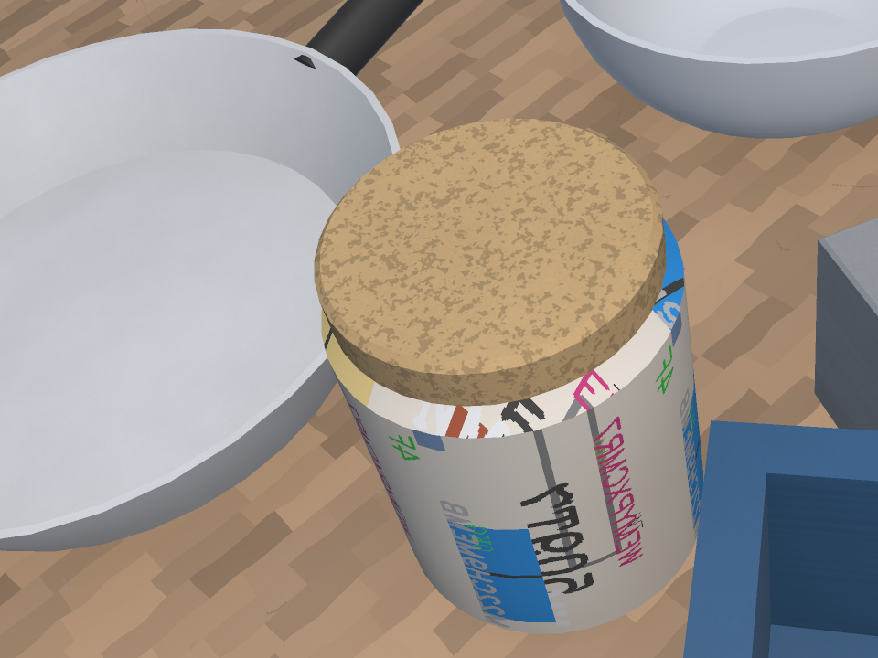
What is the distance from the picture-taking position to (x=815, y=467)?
272 millimetres

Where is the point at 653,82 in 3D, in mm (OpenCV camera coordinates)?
(71, -81, 407)

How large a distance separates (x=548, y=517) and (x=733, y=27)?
274mm

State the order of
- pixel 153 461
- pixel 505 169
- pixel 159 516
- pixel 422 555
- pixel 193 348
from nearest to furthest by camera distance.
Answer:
pixel 505 169 → pixel 422 555 → pixel 159 516 → pixel 153 461 → pixel 193 348

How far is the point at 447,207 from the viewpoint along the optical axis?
0.946ft

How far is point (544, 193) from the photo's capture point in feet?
0.93

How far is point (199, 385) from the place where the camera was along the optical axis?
426 mm

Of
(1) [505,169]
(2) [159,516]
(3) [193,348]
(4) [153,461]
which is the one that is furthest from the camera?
(3) [193,348]

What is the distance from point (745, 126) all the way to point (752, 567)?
19.6 cm

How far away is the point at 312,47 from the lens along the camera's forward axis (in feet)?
1.55

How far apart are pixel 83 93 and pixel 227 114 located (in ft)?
0.20

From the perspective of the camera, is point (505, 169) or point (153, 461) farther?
point (153, 461)

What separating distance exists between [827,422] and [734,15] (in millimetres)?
200

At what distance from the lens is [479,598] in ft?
1.08

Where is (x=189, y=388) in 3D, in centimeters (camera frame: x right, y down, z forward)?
(-8.6, 2.1, 42.6)

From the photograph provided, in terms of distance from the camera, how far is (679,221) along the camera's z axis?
434 millimetres

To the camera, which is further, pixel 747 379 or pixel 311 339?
pixel 311 339

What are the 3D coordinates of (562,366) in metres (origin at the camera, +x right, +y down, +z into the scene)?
(0.026, 0.008, 0.259)

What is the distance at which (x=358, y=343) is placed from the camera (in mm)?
268

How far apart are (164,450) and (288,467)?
44mm

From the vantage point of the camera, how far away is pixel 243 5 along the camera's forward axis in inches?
23.08

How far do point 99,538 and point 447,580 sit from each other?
0.12 m
